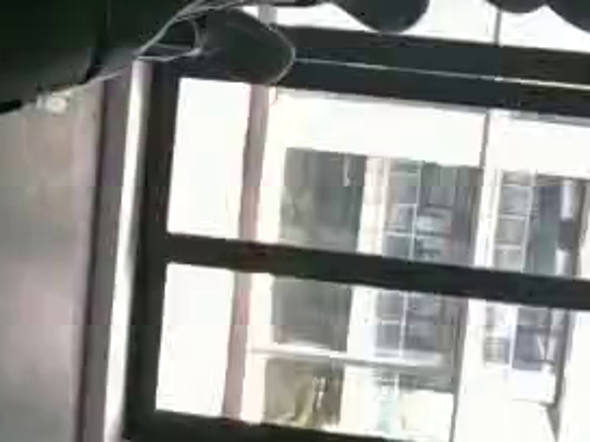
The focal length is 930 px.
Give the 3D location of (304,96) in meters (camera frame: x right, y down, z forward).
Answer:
(0.037, -0.377, 2.859)

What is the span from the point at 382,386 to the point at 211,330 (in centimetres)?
57.2

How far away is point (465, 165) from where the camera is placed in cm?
272.0

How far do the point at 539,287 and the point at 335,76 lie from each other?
869 millimetres

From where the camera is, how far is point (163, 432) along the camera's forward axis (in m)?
2.978

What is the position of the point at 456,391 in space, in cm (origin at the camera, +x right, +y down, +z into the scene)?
(48.6, 51.0, 273.3)

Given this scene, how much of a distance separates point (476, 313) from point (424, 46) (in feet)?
2.632

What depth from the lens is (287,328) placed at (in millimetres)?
2890

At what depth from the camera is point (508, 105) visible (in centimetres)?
265.6

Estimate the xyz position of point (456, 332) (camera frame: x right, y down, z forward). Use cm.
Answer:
(48.5, 33.4, 273.2)

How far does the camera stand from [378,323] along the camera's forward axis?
280.5 centimetres

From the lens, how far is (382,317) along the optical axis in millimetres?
2801

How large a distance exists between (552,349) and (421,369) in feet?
1.290

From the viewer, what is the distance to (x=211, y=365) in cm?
296.4

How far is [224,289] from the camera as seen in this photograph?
2.948 m

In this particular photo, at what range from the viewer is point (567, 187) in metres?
2.630

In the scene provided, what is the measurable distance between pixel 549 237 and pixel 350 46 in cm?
81.8
